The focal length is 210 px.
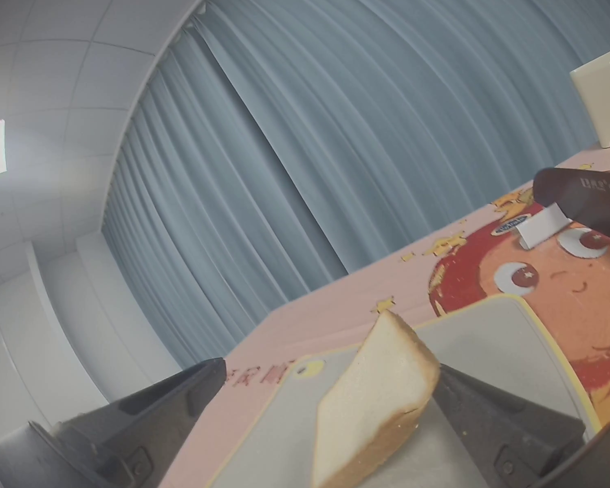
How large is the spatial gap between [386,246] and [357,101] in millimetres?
661

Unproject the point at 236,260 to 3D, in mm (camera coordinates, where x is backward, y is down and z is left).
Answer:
(-1389, 110, 456)

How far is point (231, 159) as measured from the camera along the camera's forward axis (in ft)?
3.831

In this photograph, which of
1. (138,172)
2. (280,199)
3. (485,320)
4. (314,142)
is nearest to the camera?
(485,320)

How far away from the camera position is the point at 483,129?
24.14 inches

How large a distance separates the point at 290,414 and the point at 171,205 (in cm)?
181.6

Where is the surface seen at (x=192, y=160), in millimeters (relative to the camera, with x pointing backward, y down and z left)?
(-1335, -577, 778)

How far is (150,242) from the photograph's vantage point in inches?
73.75

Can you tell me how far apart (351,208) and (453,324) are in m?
0.850

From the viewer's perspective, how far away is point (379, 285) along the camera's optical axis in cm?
33.8

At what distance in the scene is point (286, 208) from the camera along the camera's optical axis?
1072 mm

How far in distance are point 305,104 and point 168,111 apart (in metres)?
1.188

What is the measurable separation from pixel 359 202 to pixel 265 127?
0.608 m

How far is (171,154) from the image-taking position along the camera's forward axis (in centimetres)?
141.1

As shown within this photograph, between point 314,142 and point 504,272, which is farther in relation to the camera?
point 314,142

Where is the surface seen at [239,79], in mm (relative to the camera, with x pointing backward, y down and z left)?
(-1006, -923, 382)

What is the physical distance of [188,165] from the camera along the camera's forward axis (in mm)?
1360

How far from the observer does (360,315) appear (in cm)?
27.6

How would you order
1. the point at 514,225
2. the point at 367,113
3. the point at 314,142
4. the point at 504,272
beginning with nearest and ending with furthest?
the point at 504,272 → the point at 514,225 → the point at 367,113 → the point at 314,142

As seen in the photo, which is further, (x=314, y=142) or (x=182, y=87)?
(x=182, y=87)

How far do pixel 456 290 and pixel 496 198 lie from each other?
0.821 m

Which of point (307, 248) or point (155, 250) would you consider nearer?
point (307, 248)

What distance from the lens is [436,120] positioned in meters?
0.695
